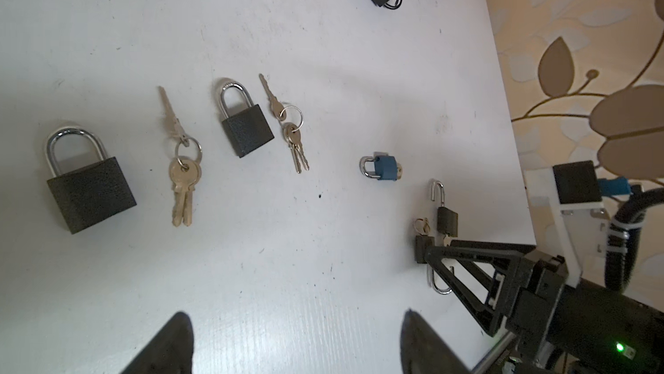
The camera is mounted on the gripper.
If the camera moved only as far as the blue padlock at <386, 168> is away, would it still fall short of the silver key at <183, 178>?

no

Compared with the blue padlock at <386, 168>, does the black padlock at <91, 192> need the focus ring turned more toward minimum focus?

yes

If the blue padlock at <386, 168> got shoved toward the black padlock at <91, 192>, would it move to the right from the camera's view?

no

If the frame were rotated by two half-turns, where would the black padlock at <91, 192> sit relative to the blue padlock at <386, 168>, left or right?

left

